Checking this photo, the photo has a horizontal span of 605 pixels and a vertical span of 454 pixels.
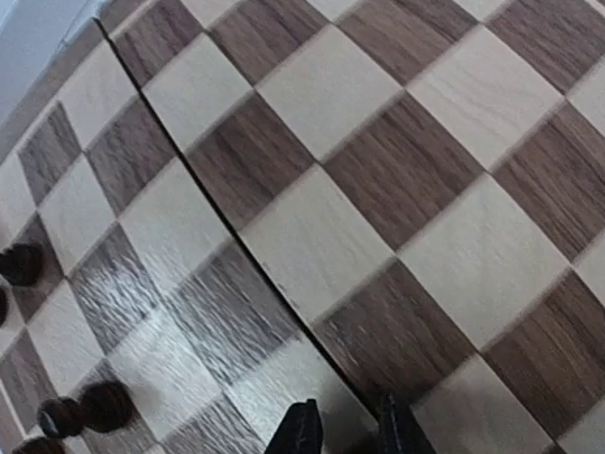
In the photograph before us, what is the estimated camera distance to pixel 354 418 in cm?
10.1

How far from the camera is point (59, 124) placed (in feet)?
0.480

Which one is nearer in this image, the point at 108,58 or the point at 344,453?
the point at 344,453

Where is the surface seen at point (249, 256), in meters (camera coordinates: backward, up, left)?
(-0.115, -0.008, 0.014)

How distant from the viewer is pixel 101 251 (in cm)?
13.1

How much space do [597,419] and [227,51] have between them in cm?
14.3

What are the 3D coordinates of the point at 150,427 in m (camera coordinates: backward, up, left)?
(-0.118, -0.059, 0.045)

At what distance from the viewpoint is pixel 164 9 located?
13.9 centimetres

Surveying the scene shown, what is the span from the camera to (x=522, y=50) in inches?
3.96

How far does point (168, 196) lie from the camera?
0.411ft

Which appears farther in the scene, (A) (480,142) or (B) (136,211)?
(B) (136,211)

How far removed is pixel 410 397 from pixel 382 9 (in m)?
0.103

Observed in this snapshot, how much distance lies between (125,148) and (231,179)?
0.136 feet

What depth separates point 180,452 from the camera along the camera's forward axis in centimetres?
11.4

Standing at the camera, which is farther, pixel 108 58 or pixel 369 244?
pixel 108 58

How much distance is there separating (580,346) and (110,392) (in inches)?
4.99

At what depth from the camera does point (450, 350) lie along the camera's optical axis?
3.80 inches

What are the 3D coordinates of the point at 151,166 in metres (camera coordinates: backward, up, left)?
(-0.129, 0.018, 0.046)

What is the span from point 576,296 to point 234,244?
3.41 inches

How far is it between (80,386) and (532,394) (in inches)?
5.20

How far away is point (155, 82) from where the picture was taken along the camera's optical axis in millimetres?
134
